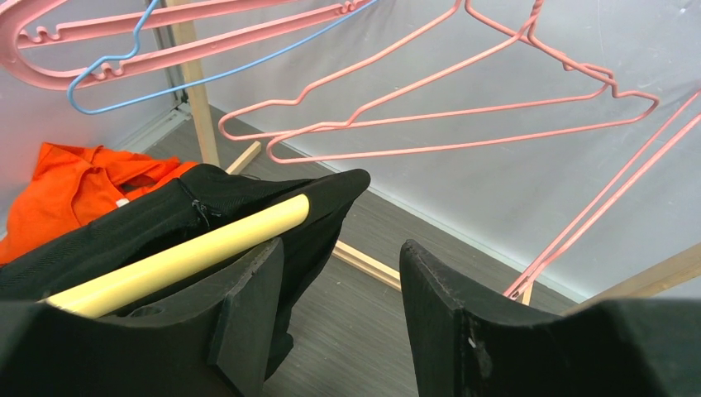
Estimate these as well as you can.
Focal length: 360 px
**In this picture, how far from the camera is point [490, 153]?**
approx. 58.3 cm

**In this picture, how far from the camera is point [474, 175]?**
approx. 62.7 cm

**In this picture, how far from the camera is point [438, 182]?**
approx. 67.4 cm

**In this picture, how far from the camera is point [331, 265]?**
approx. 63.6 cm

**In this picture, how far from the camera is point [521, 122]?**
approx. 52.3 cm

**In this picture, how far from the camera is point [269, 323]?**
approx. 12.3 cm

